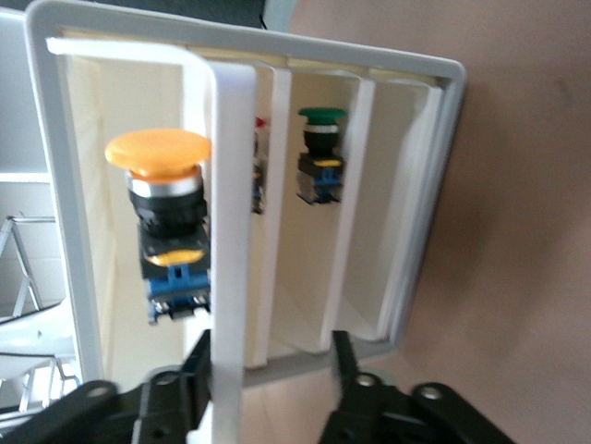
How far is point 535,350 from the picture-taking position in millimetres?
242

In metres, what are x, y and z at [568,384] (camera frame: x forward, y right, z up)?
(0.223, 0.170, -0.099)

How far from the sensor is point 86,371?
25.1cm

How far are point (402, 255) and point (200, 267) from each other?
22.8 cm

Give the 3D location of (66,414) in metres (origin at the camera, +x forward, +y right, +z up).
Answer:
(0.099, -0.065, -0.053)

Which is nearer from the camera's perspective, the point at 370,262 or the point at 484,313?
the point at 484,313

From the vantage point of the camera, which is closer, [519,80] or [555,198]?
[555,198]

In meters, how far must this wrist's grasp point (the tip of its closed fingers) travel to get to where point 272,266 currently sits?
0.124

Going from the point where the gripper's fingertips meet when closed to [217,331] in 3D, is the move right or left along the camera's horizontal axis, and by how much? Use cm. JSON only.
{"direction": "left", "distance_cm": 1.9}

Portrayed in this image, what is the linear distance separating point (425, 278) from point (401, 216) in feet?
0.208

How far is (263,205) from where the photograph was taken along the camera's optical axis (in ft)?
0.966

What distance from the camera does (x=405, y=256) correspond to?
0.335 metres

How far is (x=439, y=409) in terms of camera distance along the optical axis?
0.331 ft

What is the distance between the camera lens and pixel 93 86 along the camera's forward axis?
273 mm

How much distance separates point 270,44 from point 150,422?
0.673ft

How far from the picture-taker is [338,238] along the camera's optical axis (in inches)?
12.18

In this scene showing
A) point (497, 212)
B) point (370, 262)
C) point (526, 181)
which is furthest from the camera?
point (370, 262)

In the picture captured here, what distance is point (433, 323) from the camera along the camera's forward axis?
32.9 cm

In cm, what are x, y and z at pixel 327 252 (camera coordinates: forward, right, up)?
(33.1, 2.7, -2.4)

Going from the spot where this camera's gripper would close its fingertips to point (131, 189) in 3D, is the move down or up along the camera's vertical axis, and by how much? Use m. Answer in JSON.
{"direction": "up", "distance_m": 0.077}

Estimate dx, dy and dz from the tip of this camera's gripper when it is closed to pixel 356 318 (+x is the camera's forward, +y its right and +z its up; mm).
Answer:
(233, 75, -41)

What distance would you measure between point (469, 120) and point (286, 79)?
156 mm

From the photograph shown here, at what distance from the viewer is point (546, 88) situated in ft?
0.760

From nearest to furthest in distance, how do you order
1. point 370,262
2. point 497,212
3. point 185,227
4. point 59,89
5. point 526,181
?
point 185,227 < point 59,89 < point 526,181 < point 497,212 < point 370,262

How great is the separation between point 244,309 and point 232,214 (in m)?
0.037

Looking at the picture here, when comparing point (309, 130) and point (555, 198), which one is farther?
point (309, 130)

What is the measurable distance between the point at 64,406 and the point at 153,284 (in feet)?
0.189
